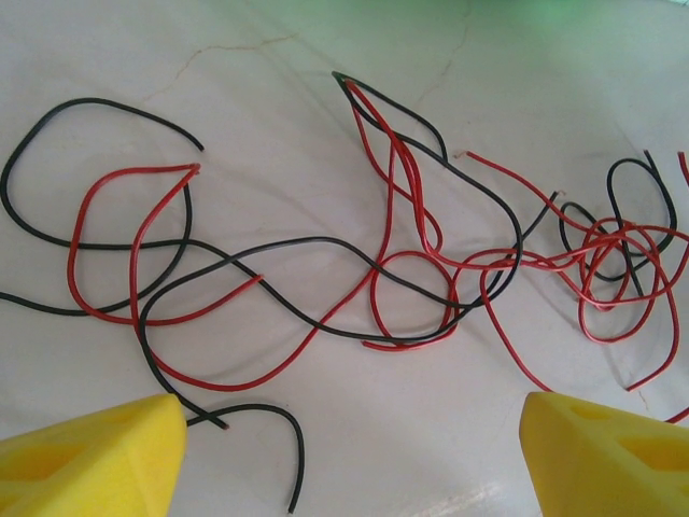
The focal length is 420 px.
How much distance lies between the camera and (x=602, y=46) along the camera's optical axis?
39.1 cm

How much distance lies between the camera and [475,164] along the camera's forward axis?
316mm

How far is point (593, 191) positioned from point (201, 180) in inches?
11.88

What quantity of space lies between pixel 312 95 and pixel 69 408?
0.24 metres

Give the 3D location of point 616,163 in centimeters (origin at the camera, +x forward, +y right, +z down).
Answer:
(35.7, 23.1, -8.1)

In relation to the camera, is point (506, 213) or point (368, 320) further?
point (506, 213)

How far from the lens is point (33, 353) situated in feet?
0.69

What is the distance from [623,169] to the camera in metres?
0.36

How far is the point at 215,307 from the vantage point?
0.784ft

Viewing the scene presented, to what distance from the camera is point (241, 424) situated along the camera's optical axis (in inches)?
8.99

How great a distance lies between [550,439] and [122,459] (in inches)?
3.09

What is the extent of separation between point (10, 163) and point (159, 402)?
0.719 feet

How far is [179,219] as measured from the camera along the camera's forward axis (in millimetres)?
248

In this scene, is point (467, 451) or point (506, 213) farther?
point (506, 213)

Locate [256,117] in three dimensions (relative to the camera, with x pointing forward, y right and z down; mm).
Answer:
(278, -58, -92)

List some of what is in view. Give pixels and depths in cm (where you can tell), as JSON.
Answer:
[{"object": "cables", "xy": [431, 260]}, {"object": "tabletop", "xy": [538, 65], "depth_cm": 36.3}]

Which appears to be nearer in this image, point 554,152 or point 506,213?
point 506,213

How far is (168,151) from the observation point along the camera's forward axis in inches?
10.10
